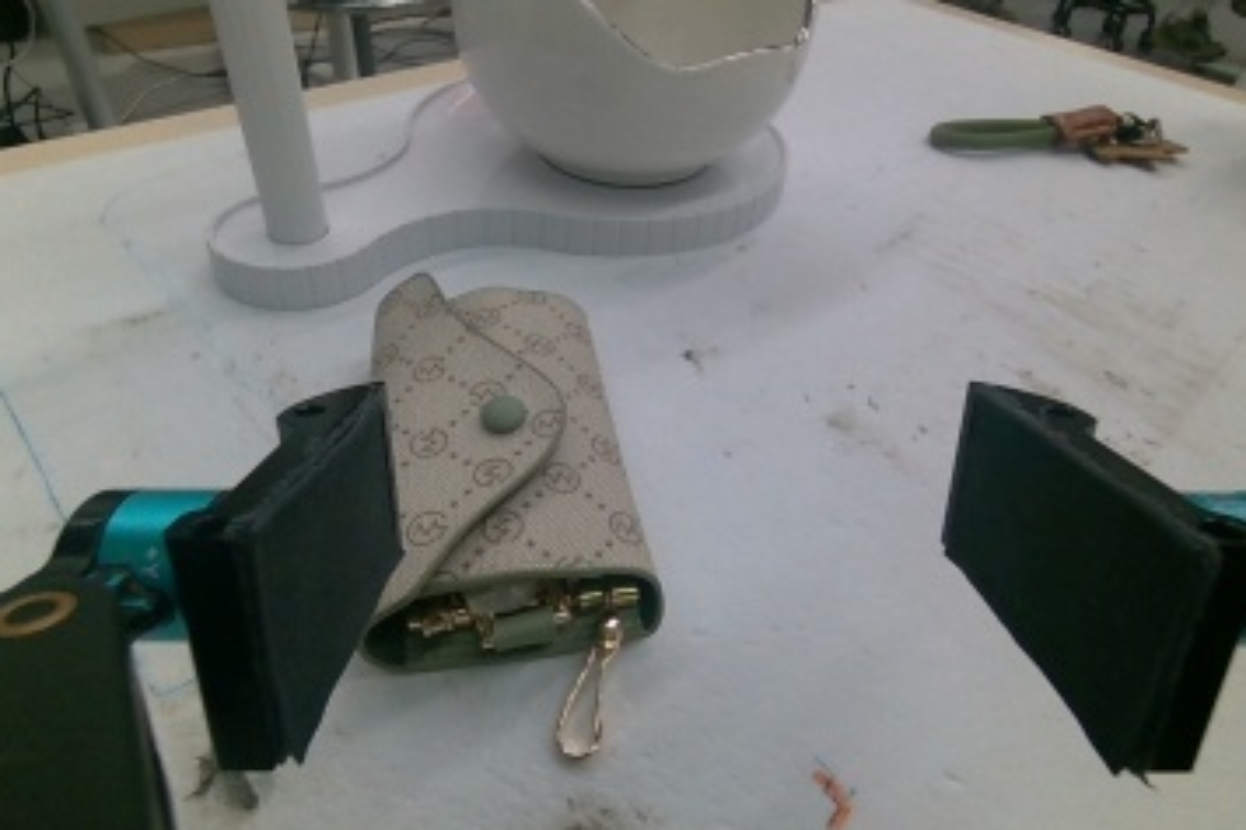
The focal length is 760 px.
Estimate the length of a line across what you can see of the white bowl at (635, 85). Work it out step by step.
Actual span ≈ 11.4 cm
Edges: (477, 92), (789, 92)
Span in the image = 789 - 477 = 312 px
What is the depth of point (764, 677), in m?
0.166
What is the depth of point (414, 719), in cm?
15.3
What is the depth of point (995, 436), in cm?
9.6
